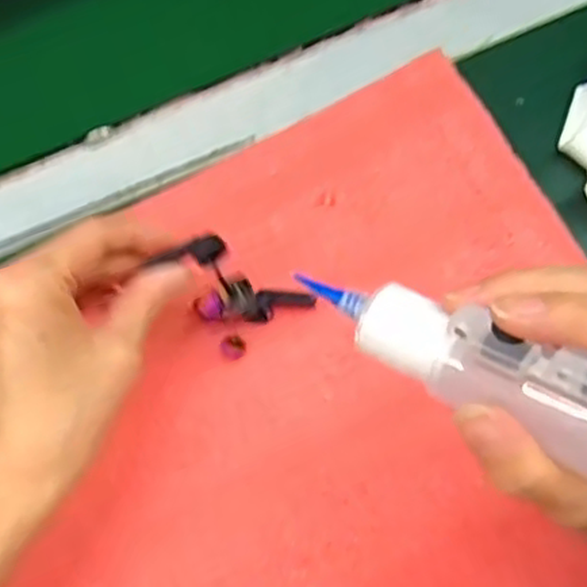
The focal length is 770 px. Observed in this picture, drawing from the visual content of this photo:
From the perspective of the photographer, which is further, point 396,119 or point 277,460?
point 396,119

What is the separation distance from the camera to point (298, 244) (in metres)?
0.379

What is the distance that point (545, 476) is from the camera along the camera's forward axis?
21.2 centimetres

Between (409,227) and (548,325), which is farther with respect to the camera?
(409,227)

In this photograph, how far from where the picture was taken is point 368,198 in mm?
389

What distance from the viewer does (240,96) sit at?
1.362 feet

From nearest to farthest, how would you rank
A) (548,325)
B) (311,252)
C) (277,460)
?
(548,325) < (277,460) < (311,252)

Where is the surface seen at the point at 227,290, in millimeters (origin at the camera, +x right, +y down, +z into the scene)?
(-28, -1, 324)

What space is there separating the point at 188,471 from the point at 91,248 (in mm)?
117

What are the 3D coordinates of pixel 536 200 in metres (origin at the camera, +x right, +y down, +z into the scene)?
(0.118, -0.044, 0.385)

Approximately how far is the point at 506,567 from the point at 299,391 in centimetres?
11.8

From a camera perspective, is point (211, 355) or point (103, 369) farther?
point (211, 355)

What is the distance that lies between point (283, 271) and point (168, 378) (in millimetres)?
75

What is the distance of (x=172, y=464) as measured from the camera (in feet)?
1.125

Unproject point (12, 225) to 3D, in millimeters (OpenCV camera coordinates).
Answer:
(-143, -34, 395)

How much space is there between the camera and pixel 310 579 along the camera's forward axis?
1.077 feet

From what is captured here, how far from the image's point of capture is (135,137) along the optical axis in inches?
16.14

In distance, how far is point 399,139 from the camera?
39.8 cm

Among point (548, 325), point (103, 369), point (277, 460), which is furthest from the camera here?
point (277, 460)

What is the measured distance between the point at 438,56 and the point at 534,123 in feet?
0.199

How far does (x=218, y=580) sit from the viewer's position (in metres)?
0.327

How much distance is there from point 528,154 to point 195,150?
6.74 inches

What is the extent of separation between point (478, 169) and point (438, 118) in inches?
1.32
